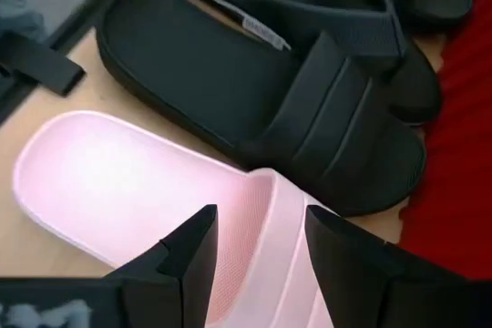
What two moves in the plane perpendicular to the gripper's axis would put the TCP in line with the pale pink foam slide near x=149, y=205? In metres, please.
left by 0.065, down by 0.036
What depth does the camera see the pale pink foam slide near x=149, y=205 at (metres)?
0.192
